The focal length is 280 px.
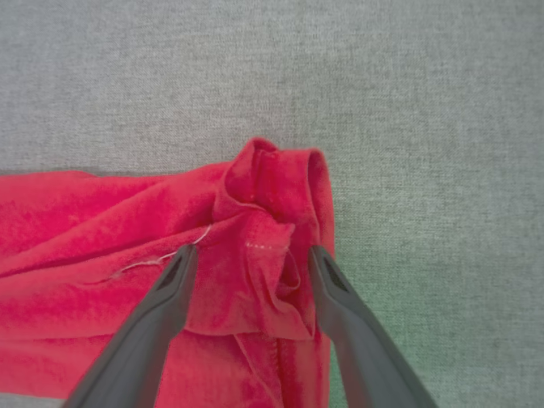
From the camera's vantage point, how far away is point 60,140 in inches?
5.35

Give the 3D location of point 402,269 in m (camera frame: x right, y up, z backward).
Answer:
(0.055, -0.028, -0.123)

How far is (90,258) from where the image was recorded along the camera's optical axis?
0.11 metres

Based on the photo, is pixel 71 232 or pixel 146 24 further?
pixel 146 24

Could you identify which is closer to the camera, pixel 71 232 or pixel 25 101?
pixel 71 232

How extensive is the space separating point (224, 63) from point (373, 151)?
0.278 feet

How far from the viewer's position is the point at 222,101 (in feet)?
0.45

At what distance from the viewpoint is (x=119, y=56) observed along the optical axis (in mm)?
141

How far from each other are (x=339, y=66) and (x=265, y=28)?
0.141 feet

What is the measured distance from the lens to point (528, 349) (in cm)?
11.9

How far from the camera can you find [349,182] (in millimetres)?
129

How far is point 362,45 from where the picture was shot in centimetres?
13.9

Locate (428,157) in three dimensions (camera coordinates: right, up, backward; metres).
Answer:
(0.069, 0.020, -0.129)

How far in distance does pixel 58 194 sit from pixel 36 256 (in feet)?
0.10

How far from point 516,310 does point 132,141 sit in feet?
0.62

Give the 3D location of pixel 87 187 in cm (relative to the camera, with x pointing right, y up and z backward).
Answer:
(-8.2, 0.7, -11.7)

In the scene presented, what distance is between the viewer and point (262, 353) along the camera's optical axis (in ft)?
0.36

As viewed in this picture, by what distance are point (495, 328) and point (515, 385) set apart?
2.5 centimetres

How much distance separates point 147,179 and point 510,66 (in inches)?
6.92

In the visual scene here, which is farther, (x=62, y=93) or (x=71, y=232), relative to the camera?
(x=62, y=93)

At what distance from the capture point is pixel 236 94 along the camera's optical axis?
5.37 inches
